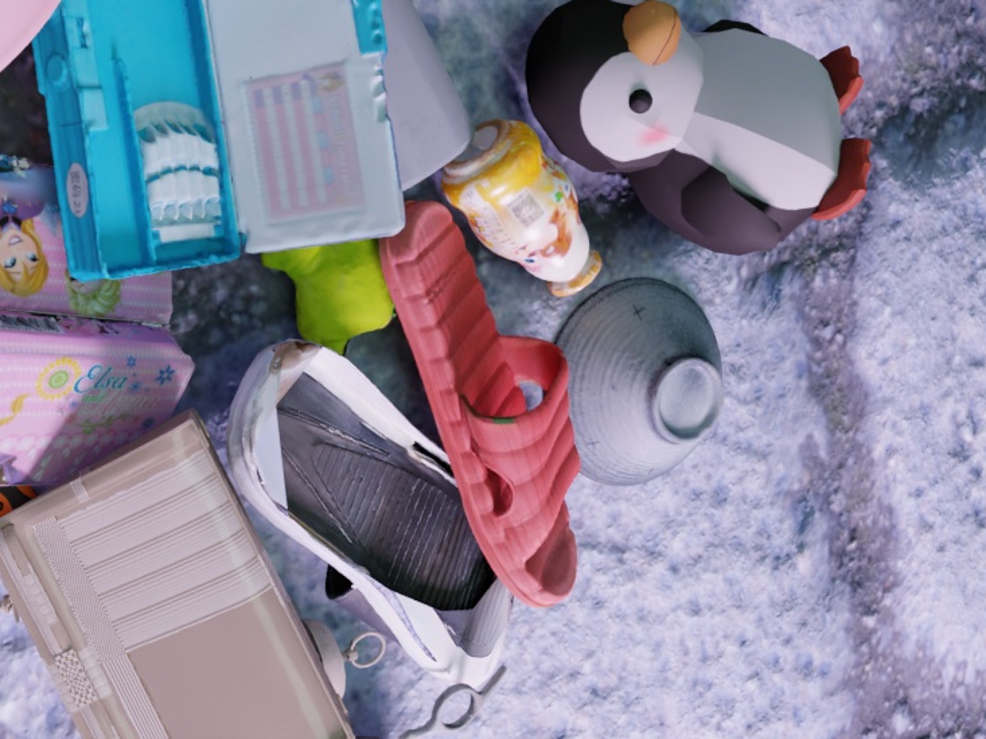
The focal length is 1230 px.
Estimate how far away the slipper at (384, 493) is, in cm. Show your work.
Edges: (239, 383), (503, 647)
Physical size across the view ≈ 20.6 cm
Size in pixels = sqrt((503 - 239)^2 + (647 - 383)^2) = 373 px
Distance from the camera = focal length * physical size / size in pixels = 1230 * 20.6 / 373 = 67.9 cm
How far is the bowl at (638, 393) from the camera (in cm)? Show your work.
Edges: (641, 277), (641, 484)
Physical size across the view ≈ 12.9 cm
Size in pixels = 484 - 277 = 207 px
Distance from the camera = focal length * physical size / size in pixels = 1230 * 12.9 / 207 = 76.7 cm
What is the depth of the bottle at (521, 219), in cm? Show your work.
Edges: (473, 132), (592, 282)
Physical size across the view ≈ 11.1 cm
Size in pixels = sqrt((592 - 473)^2 + (282 - 132)^2) = 191 px
Distance from the camera = focal length * physical size / size in pixels = 1230 * 11.1 / 191 = 71.5 cm
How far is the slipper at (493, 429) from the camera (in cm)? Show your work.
Edges: (426, 201), (562, 601)
Physical size across the view ≈ 24.0 cm
Size in pixels = sqrt((562 - 426)^2 + (601 - 201)^2) = 422 px
Distance from the camera = focal length * physical size / size in pixels = 1230 * 24.0 / 422 = 70.0 cm
